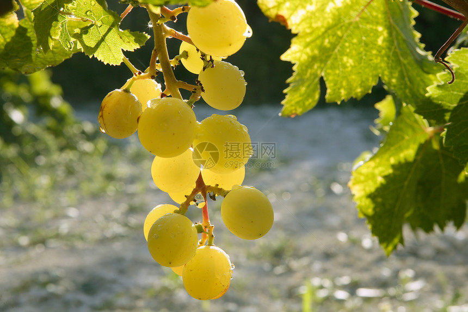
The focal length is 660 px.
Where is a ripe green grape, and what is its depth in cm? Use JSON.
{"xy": [167, 127], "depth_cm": 21.0}
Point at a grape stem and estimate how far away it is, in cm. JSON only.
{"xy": [163, 56], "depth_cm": 21.8}
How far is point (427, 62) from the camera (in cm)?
31.7
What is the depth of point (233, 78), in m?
0.23
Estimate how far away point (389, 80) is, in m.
0.32
